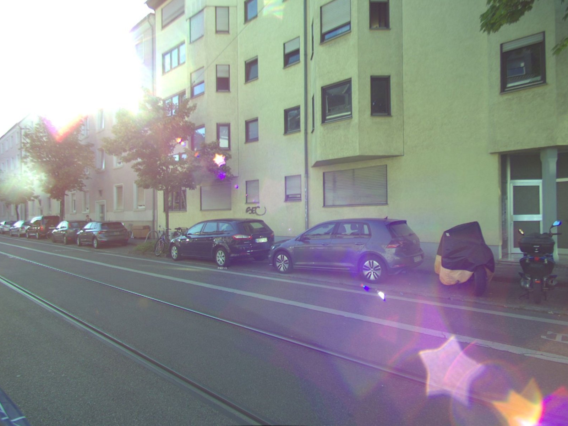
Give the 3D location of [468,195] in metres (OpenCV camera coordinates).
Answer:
(5.13, -0.47, 10.11)

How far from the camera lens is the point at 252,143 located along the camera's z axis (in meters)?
15.9

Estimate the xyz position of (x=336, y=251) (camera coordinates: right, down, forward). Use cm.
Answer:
(125, 90, 863)

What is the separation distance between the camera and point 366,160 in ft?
40.0

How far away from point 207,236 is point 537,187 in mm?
10264

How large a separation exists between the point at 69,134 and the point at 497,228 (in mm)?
26698

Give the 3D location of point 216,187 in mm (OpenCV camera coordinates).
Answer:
(-3417, -1244, 17783)

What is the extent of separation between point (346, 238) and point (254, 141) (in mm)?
8753

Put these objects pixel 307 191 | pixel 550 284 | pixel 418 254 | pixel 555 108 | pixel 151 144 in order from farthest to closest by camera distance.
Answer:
pixel 151 144, pixel 307 191, pixel 555 108, pixel 418 254, pixel 550 284

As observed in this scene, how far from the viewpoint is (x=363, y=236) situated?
821 centimetres

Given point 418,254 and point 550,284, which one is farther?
point 418,254

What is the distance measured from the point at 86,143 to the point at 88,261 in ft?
68.4

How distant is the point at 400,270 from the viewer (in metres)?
7.83

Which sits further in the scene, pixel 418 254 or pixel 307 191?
pixel 307 191

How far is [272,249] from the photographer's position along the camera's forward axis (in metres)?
9.93

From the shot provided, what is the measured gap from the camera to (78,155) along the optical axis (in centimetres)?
2682

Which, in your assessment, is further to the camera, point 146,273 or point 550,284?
point 146,273

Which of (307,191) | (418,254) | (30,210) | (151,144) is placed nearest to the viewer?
(418,254)

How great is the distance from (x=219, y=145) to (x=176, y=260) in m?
6.23

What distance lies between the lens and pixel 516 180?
11.0 m

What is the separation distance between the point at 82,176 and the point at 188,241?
2304 centimetres

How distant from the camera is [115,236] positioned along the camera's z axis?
19.0 meters

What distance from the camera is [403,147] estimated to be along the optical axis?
11.3 metres
